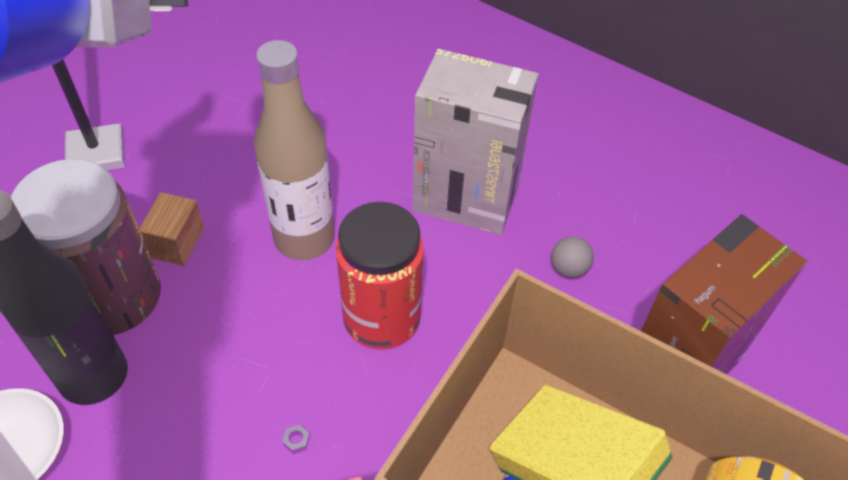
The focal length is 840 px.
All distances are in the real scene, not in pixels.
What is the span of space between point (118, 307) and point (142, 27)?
371mm

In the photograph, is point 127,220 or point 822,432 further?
point 127,220

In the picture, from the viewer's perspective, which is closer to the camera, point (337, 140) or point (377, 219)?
point (377, 219)

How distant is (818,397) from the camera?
0.734m

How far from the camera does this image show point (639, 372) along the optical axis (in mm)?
662

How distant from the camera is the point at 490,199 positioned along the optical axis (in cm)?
79.1

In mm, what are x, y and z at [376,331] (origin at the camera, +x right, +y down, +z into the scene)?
(-41, 78, 719)

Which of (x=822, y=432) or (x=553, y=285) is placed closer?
(x=822, y=432)

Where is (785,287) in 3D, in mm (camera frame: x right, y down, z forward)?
(268, 35, 625)

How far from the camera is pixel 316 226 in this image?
772 millimetres

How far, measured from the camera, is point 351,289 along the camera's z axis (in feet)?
2.234

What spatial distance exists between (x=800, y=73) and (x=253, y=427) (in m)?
0.635

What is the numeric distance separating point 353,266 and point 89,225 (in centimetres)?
20.3

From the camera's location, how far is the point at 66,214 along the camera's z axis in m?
0.647

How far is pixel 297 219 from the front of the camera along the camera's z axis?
0.754 metres

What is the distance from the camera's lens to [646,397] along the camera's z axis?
68.2 cm

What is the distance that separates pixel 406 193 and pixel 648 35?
0.328 m
